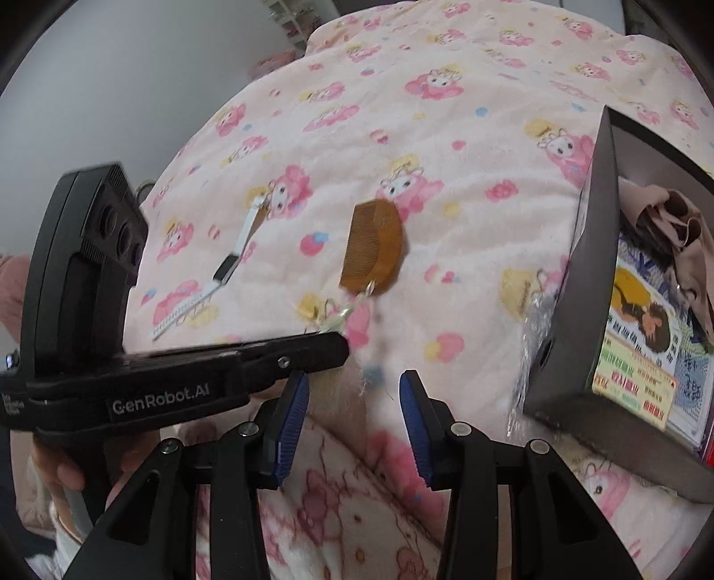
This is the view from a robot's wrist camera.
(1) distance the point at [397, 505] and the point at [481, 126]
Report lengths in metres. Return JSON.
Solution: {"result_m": 0.367}
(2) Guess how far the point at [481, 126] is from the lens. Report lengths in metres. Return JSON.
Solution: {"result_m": 0.240}
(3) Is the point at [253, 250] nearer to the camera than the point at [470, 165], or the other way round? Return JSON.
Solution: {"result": "point at [470, 165]"}
